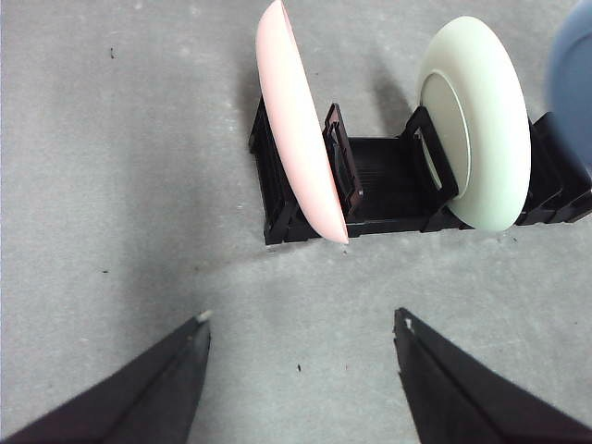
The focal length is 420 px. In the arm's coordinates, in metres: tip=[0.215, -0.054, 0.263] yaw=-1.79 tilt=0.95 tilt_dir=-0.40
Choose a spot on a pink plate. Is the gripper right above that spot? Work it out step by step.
Pink plate: pixel (296, 120)
Spot straight below the gripper: (228, 427)
Offset right in the image ≈ 0.012 m
Offset up in the image ≈ 0.161 m
Image right, in the arm's axes = (cos(yaw), sin(yaw)) = (cos(-1.79), sin(-1.79)) = (-0.217, -0.976)
Image up, in the arm's axes = (-sin(yaw), cos(yaw)) = (0.976, -0.217)
Move = offset right × image right + offset up × image up = 0.012 × (-0.217, -0.976) + 0.161 × (0.976, -0.217) = (0.155, -0.047) m
Goal = tip + move = (0.215, -0.054) + (0.155, -0.047) = (0.370, -0.101) m
Distance to move = √(0.155² + (-0.047)²) = 0.162 m
Lined up (within 0.02 m)? 0.162 ≥ 0.02, so no
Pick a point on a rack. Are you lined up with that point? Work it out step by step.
Rack: pixel (370, 189)
Spot straight below the gripper: (228, 427)
Offset right in the image ≈ 0.128 m
Offset up in the image ≈ 0.233 m
Image right, in the arm's axes = (cos(yaw), sin(yaw)) = (cos(-1.79), sin(-1.79)) = (-0.217, -0.976)
Image up, in the arm's axes = (-sin(yaw), cos(yaw)) = (0.976, -0.217)
Move = offset right × image right + offset up × image up = 0.128 × (-0.217, -0.976) + 0.233 × (0.976, -0.217) = (0.200, -0.175) m
Goal = tip + move = (0.215, -0.054) + (0.200, -0.175) = (0.415, -0.229) m
Distance to move = √(0.200² + (-0.175)²) = 0.266 m
Lined up (within 0.02 m)? 0.266 ≥ 0.02, so no
